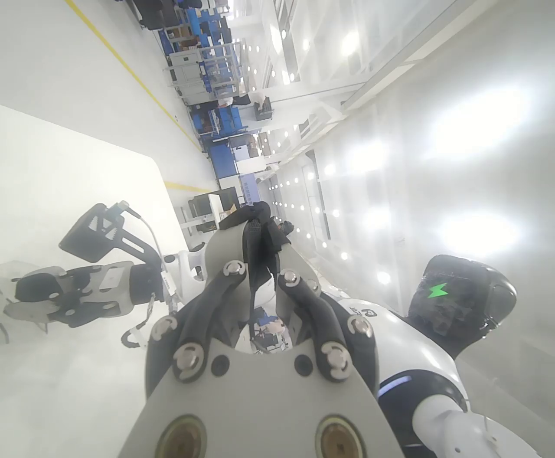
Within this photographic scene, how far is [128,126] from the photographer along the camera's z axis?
2.084 metres

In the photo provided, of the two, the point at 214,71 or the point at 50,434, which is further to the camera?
the point at 214,71

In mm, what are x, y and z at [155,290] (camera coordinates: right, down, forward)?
(-153, 86, 266)

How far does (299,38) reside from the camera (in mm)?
4633

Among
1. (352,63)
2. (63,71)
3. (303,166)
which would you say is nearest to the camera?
(63,71)

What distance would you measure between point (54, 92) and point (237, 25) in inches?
206.25

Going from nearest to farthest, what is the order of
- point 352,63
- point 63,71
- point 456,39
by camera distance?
point 63,71 → point 456,39 → point 352,63

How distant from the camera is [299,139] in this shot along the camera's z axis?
612.9 centimetres

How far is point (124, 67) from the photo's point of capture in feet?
7.832

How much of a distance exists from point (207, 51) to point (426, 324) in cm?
588.7

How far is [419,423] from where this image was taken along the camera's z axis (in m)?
0.351

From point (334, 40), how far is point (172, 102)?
12.167ft

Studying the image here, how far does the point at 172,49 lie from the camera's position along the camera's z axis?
420.4cm

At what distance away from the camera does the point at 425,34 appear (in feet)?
9.375

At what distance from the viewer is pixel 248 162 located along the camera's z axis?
6.366m

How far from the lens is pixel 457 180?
2987 mm

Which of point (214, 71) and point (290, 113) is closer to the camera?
point (214, 71)

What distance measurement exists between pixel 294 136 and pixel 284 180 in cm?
142.9

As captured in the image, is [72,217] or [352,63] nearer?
[72,217]

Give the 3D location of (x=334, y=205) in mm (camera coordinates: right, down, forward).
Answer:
(2018, -645, 5723)

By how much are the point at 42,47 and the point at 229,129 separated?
4.685 metres

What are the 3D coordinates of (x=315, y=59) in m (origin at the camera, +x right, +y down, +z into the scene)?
(1.166, -4.038, 4.653)

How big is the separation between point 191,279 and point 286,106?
19.395ft
